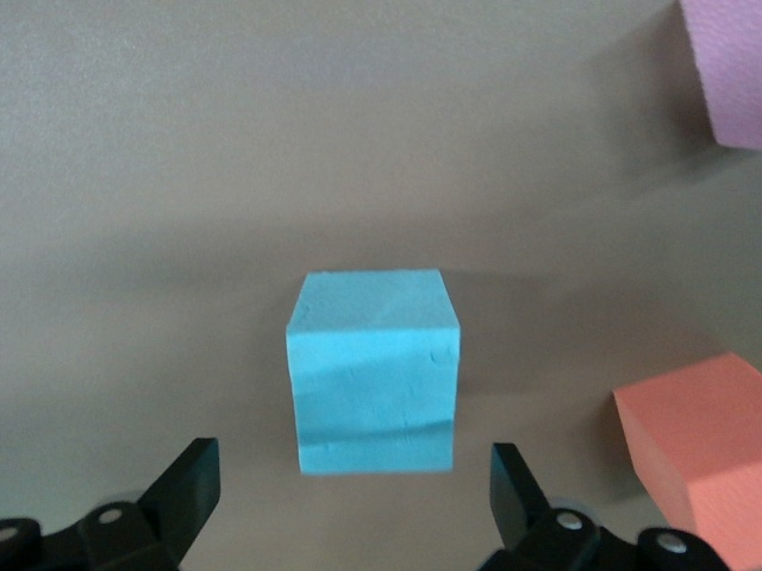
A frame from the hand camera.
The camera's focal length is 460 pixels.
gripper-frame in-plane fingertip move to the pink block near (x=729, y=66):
132 millimeters right, 141 millimeters up
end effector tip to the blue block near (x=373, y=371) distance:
38 millimeters
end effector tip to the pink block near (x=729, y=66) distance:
194 millimeters
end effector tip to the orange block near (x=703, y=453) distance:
138 millimeters
